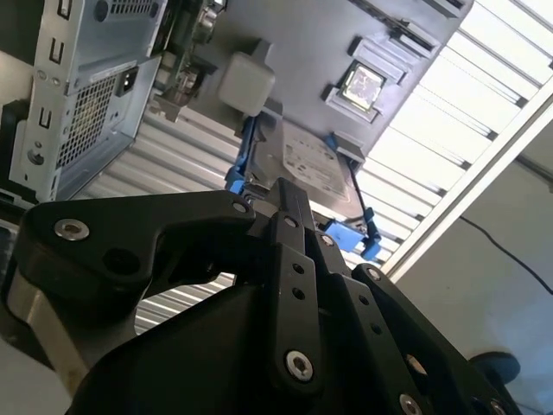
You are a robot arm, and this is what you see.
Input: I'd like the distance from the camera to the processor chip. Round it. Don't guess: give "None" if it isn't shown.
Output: 32 centimetres
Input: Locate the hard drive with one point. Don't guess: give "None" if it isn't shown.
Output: (x=308, y=164)
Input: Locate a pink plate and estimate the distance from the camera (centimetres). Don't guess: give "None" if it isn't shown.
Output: None
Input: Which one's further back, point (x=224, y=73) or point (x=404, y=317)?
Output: point (x=224, y=73)
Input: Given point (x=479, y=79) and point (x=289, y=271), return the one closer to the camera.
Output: point (x=289, y=271)
